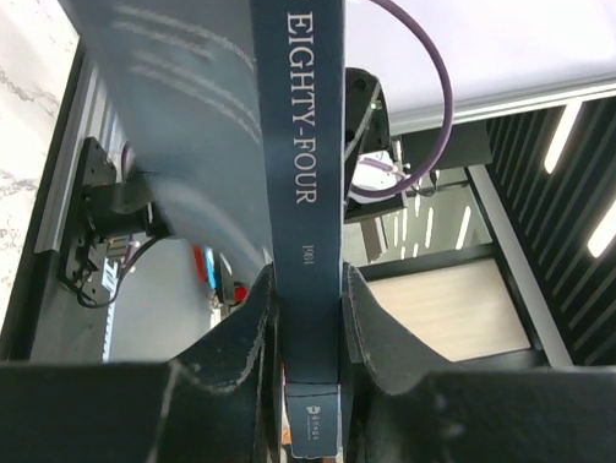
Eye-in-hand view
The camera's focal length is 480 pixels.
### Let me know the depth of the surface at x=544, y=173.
About 384.8cm from the camera.

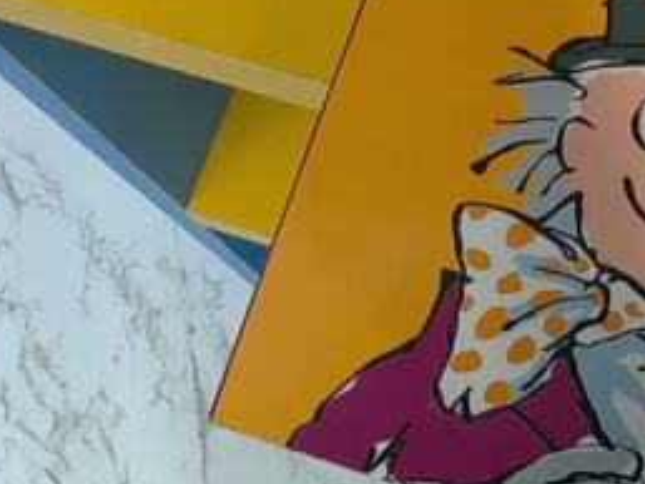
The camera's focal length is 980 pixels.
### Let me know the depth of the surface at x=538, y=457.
About 10.9cm from the camera.

